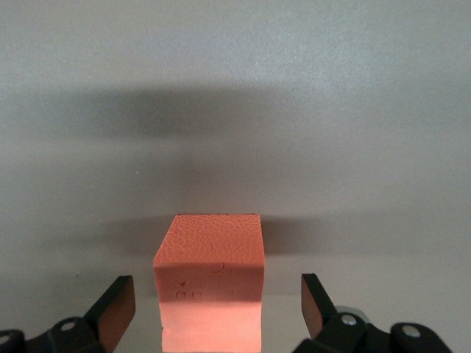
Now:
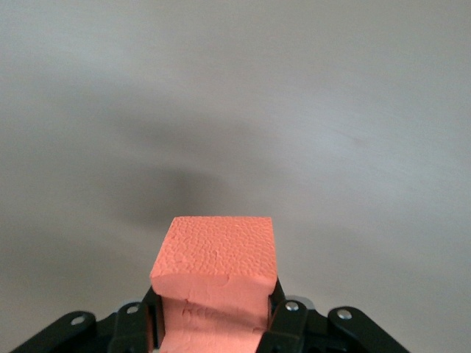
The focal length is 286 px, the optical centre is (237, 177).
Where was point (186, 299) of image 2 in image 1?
moved
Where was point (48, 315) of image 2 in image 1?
out of view
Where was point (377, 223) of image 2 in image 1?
[85, 117]
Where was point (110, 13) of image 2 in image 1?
out of view
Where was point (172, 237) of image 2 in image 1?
moved
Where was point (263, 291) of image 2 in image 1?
moved
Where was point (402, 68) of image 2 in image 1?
out of view
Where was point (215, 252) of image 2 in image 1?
moved
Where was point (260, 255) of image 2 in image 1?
moved
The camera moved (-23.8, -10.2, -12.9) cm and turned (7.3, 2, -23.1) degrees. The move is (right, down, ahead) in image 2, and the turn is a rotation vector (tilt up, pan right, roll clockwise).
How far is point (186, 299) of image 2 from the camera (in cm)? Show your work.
Match in image 1: it moved, so can't triangulate
Depth ≈ 12.2 cm
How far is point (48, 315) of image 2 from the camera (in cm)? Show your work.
Match in image 1: out of view, so can't triangulate
Depth ≈ 36.4 cm
